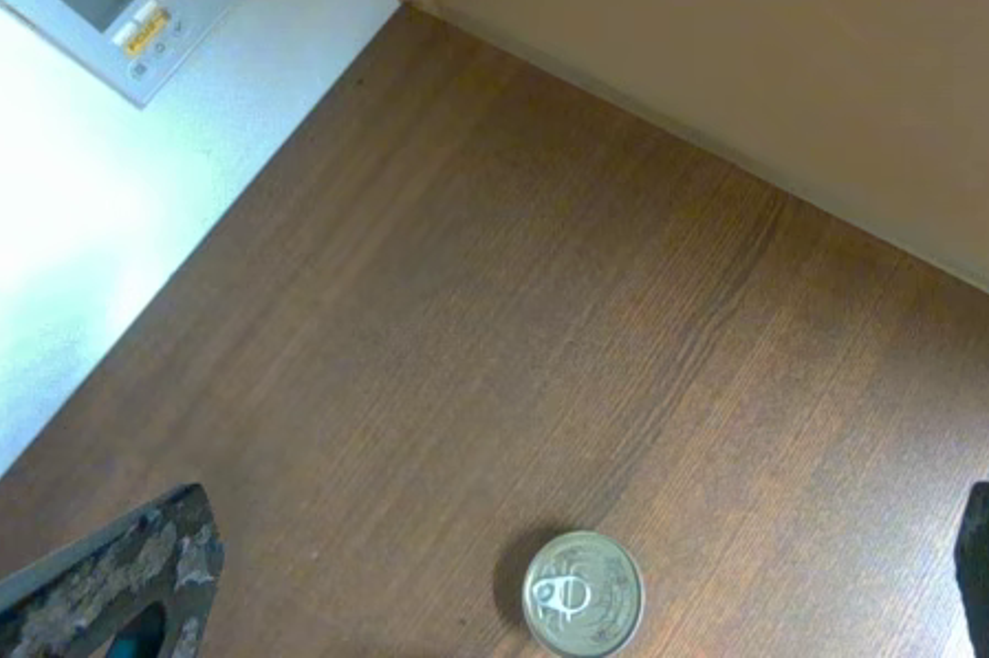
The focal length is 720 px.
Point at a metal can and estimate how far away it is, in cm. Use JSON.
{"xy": [582, 595], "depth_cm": 44.4}
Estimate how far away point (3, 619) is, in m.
0.062
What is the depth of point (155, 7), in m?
0.473
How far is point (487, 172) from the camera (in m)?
0.601
